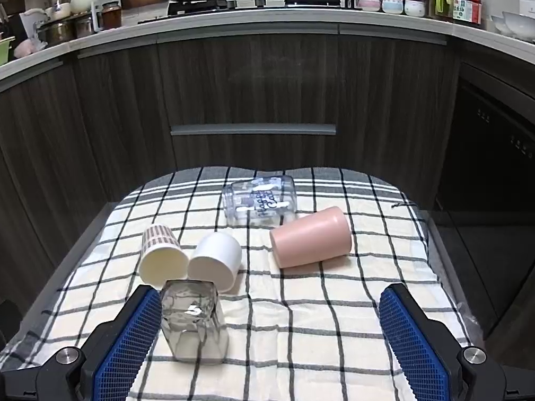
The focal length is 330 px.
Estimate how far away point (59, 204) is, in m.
1.017
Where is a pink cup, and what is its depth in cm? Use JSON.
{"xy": [316, 238], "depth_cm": 44.6}
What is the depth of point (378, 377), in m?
0.314
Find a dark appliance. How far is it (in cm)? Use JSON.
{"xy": [510, 159], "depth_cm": 61.0}
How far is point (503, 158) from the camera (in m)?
0.642
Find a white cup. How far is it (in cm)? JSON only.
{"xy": [216, 259], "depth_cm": 40.3}
